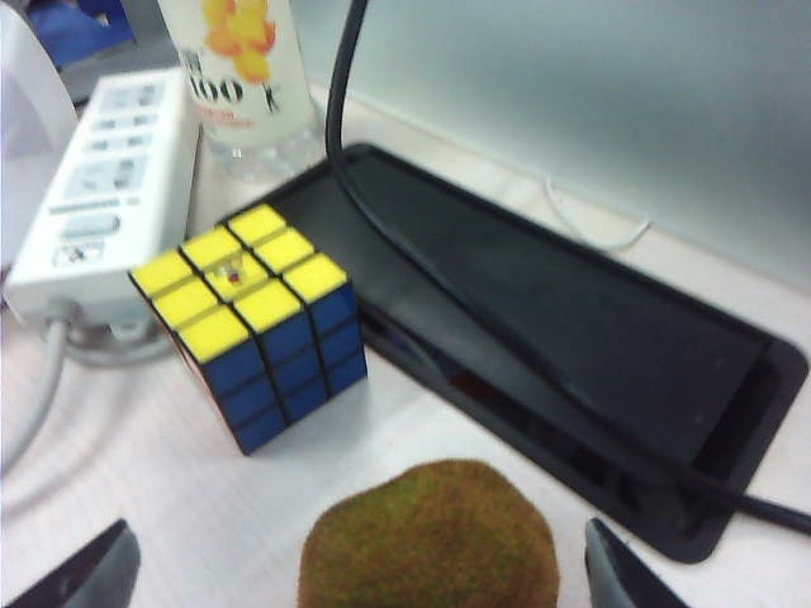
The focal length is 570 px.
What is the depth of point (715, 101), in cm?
25.0
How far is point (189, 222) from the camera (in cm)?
30.9
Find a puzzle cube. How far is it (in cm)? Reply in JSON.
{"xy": [255, 323], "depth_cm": 18.2}
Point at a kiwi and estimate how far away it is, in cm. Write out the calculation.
Pixel: (431, 538)
Edge pixels: (309, 533), (551, 533)
Span in pixels = 551 − 309 = 242 px
Real span ≈ 6.2 cm
Depth = focal length × real span / span in pixels = 570 × 6.2 / 242 = 14.6 cm
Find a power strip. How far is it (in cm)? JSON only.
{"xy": [108, 177], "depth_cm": 26.8}
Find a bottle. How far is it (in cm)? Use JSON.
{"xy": [247, 76], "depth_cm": 28.5}
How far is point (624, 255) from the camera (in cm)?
27.6
